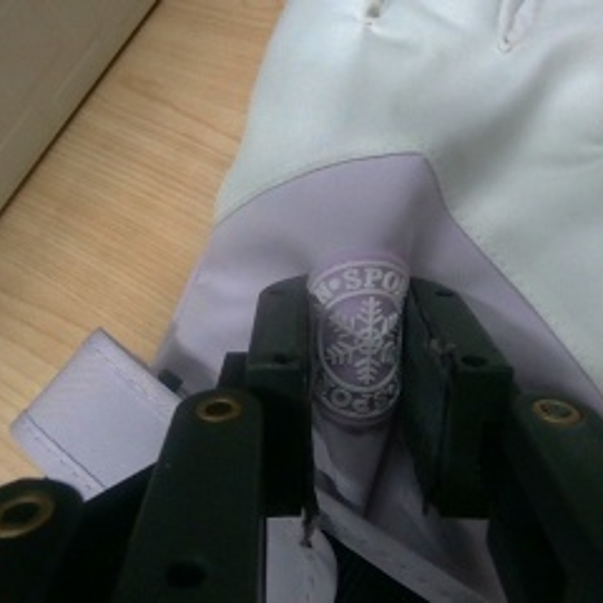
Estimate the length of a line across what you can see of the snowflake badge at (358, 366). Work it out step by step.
Actual size ≈ 2.9 cm
Endpoints: (358, 262), (358, 428)
Apparent size = 428 − 262 = 166 px
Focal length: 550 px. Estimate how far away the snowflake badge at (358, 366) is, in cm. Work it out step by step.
Distance from the camera = focal length × actual size ÷ apparent size = 550 × 2.9 ÷ 166 = 9.6 cm
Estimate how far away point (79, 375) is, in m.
0.090
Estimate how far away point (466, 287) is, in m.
0.108
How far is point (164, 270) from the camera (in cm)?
19.8
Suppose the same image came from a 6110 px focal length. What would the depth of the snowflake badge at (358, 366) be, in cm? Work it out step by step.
Distance from the camera = focal length × actual size ÷ apparent size = 6110 × 2.9 ÷ 166 = 106.7 cm
